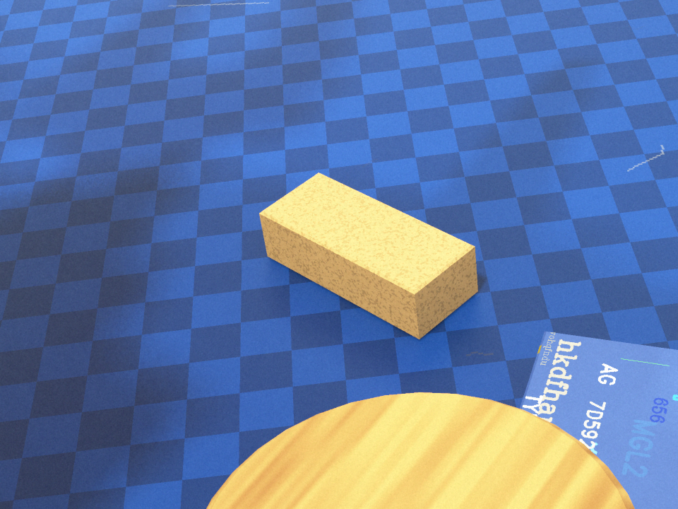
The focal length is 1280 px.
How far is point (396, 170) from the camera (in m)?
0.489
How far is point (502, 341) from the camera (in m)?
0.408
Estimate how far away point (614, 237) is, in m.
0.442
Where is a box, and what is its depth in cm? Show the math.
Position in the image: (371, 254)
Edge pixels: (278, 200), (464, 302)
Apparent size = √((464 − 278)² + (302 − 200)²) = 212 px
Physical size ≈ 7.5 cm
Distance = focal length × physical size / apparent size = 1280 × 7.5 / 212 = 45.3 cm
